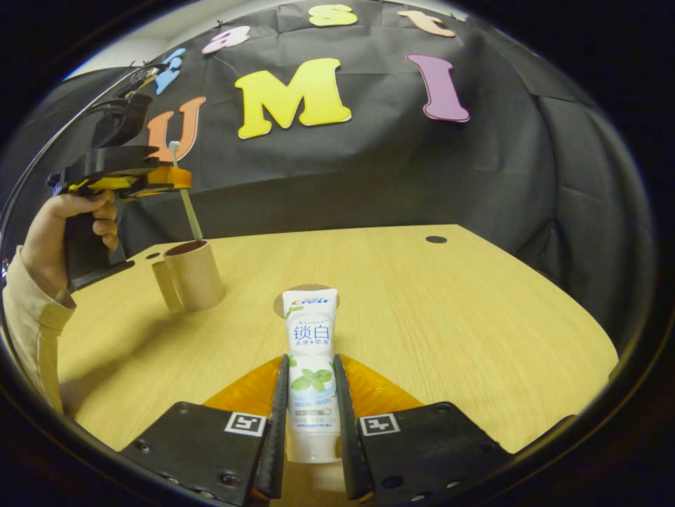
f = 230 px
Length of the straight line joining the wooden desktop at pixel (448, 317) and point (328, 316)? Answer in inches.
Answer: It comes to 6.9 in.
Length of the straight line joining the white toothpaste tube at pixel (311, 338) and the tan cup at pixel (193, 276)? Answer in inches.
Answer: It comes to 8.8 in.
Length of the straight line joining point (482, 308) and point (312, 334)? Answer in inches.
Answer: It comes to 9.4 in.
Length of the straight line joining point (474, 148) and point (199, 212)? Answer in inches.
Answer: It comes to 34.3 in.
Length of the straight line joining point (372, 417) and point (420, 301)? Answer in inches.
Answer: It comes to 9.3 in.
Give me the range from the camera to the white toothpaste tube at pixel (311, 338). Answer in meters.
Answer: The camera is 0.133 m from the white toothpaste tube at pixel (311, 338).
